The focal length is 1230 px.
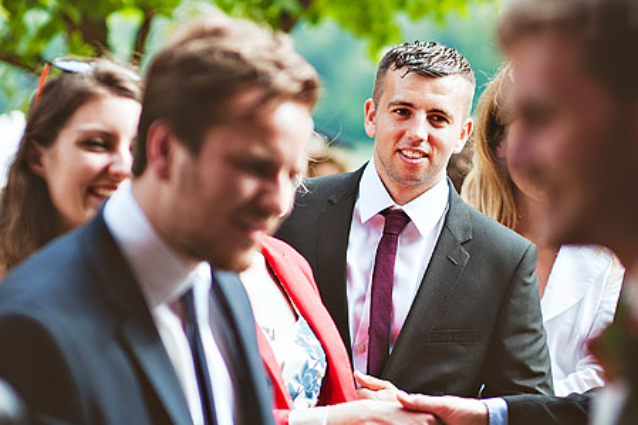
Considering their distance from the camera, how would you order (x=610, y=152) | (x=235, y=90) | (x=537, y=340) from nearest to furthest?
(x=610, y=152), (x=235, y=90), (x=537, y=340)

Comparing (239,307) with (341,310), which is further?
(341,310)

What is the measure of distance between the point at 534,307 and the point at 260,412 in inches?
78.2

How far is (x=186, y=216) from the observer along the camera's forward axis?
220 centimetres

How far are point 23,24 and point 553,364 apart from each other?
181 inches

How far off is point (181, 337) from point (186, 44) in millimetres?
527

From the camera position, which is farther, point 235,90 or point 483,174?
point 483,174

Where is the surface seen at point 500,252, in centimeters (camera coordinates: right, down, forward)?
(62, 13, 419)

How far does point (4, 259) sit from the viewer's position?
3.27 m

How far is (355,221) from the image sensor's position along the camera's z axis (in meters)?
4.34

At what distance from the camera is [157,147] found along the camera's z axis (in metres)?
2.25

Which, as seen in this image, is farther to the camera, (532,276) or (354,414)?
(532,276)

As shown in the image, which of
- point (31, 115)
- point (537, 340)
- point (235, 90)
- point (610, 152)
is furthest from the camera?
point (537, 340)

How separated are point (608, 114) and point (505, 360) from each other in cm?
260

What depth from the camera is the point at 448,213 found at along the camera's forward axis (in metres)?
4.30

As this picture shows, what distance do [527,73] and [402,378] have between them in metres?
2.51

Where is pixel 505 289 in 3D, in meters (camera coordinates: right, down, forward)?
(0.63, 0.26, 4.13)

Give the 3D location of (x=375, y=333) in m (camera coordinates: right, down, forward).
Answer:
(0.19, 0.41, 4.14)

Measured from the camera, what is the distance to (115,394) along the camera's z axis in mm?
2068

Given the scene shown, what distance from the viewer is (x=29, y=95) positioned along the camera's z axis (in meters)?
8.48

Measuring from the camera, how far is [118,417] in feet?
6.75

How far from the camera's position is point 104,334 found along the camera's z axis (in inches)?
83.0

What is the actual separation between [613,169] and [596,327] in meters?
3.00
